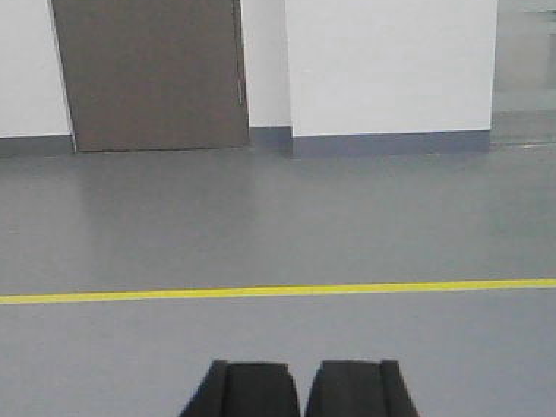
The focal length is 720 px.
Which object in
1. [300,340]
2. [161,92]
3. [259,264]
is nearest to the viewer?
[300,340]

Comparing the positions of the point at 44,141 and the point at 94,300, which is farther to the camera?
the point at 44,141

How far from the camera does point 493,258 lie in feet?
7.61

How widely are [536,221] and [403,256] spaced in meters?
0.57

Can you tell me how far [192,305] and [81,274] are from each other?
1.569 feet

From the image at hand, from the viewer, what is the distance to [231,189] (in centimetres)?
315.3

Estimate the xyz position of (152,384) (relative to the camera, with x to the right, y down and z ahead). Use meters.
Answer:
(-0.303, 0.427, 1.766)

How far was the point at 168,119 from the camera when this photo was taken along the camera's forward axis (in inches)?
148.38

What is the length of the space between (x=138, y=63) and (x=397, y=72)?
1291 mm

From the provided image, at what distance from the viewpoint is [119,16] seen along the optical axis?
11.825 feet

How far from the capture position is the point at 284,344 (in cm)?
189.1

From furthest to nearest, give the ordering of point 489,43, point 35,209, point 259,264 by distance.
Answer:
point 489,43
point 35,209
point 259,264

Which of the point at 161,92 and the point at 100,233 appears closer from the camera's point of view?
the point at 100,233

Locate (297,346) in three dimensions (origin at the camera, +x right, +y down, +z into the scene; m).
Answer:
(0.051, 0.359, 1.878)

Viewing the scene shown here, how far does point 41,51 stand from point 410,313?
2.51m

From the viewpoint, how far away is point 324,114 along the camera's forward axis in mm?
3467

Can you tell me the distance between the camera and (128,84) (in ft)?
12.18

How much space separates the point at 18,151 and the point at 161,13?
3.487ft

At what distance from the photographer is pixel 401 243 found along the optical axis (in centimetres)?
247.4

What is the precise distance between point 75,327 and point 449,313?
3.454 ft

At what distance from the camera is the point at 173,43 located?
11.922 ft

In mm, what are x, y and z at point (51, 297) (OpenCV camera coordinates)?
(-695, 276, 2262)

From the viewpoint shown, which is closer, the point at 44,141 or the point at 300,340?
the point at 300,340
